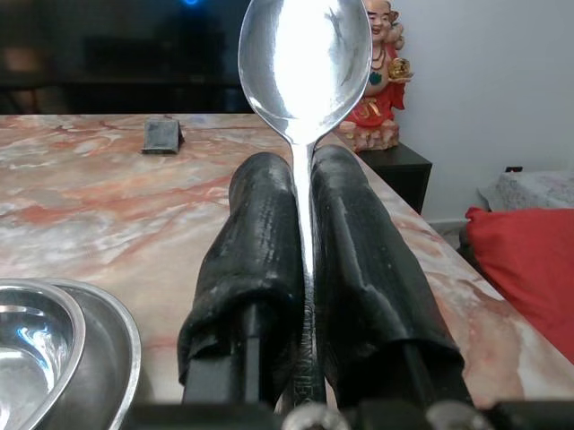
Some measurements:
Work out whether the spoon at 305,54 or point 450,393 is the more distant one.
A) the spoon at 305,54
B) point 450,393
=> A
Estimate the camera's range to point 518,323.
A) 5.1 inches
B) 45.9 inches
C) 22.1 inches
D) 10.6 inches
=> D
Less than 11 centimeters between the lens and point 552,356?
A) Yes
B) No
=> B
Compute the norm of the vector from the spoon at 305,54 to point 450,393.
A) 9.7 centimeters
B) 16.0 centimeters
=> A
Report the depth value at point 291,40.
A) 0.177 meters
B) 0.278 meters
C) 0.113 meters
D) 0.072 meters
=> C
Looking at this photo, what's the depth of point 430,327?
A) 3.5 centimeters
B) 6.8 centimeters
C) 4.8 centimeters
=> B
